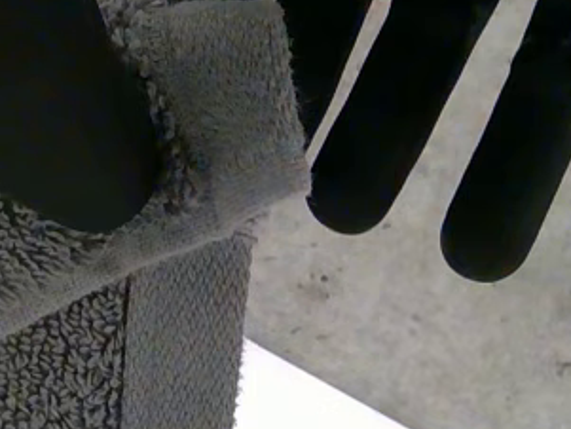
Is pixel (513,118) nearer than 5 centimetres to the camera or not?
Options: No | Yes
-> No
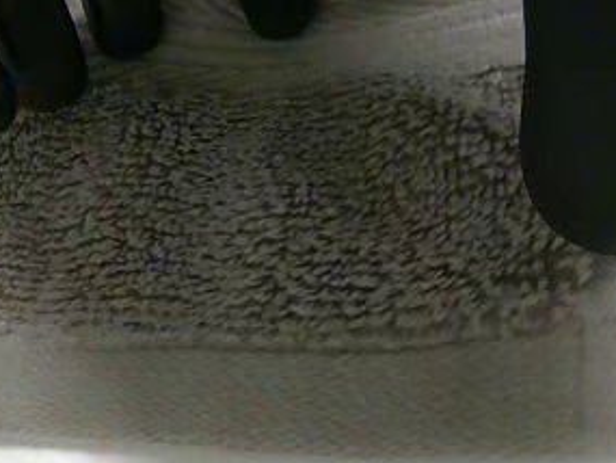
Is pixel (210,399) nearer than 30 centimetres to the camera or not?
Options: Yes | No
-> Yes
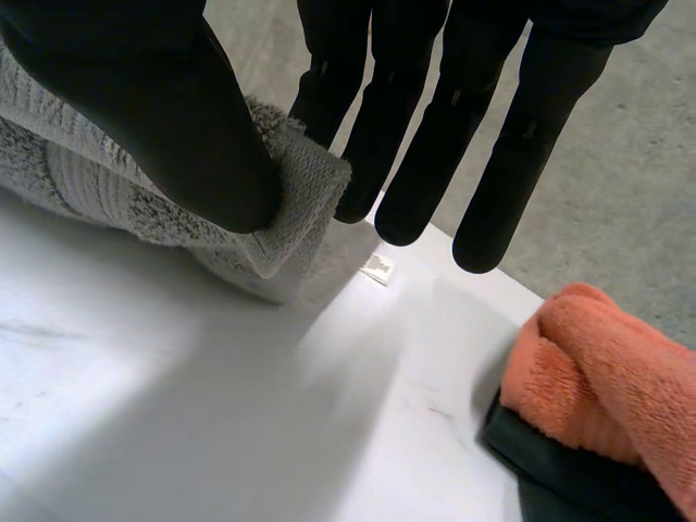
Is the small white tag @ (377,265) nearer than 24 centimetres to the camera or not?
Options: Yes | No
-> No
